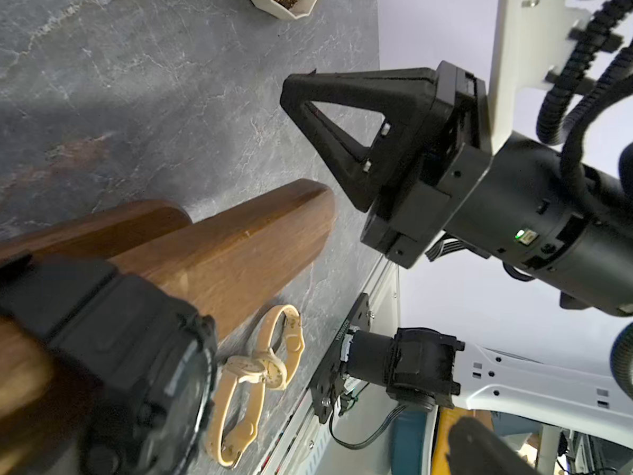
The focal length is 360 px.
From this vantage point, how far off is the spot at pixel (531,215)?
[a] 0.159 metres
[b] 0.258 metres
[a] 0.159 metres
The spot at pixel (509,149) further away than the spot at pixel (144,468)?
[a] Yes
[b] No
[a] Yes
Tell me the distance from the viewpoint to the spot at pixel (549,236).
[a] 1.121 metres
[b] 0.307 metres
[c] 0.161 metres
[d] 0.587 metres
[c] 0.161 metres
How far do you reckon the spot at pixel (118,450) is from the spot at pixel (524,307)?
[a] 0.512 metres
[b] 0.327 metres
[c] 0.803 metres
[c] 0.803 metres
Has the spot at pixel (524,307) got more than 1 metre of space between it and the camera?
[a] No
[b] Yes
[a] No
